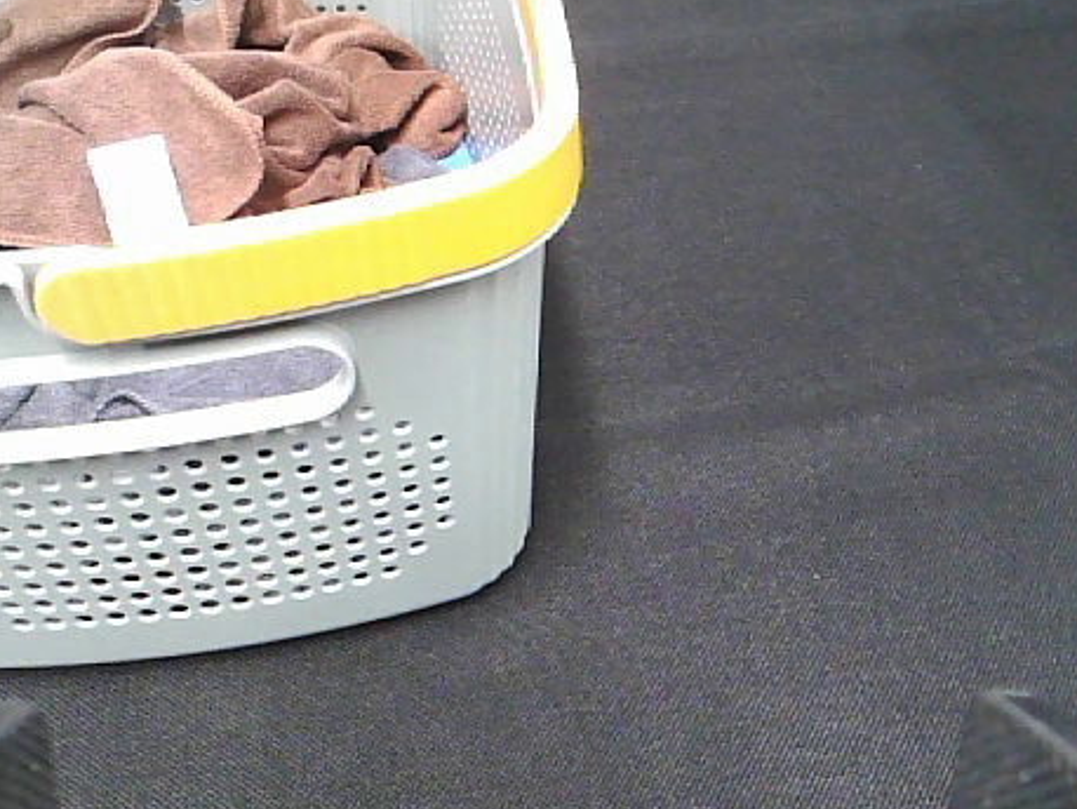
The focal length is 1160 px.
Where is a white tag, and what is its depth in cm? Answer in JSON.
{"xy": [132, 191], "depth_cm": 40.5}
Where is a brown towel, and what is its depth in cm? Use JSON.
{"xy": [205, 104], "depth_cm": 43.1}
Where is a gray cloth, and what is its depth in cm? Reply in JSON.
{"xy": [154, 396], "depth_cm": 38.5}
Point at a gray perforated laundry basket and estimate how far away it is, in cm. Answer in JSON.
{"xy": [205, 530], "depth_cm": 36.4}
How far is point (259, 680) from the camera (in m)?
0.418
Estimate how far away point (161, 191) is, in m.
0.408
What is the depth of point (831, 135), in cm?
62.6
